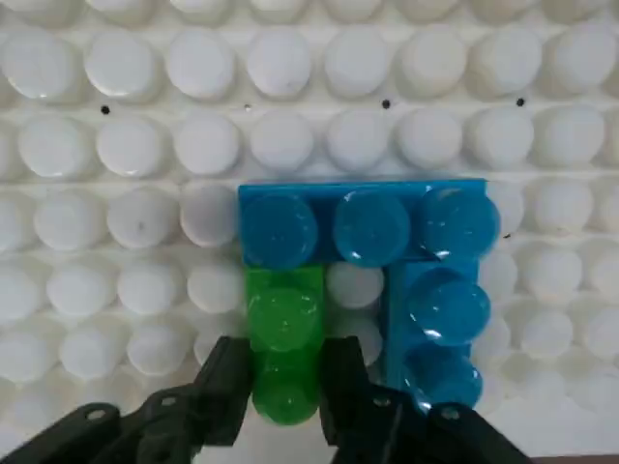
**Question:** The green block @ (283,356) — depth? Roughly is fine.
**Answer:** Approximately 13 cm

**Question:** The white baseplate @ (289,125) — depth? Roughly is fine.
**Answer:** Approximately 16 cm

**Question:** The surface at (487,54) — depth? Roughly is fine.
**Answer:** Approximately 15 cm

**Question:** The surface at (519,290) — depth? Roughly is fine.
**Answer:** Approximately 18 cm

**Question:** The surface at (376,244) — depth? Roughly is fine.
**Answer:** Approximately 13 cm

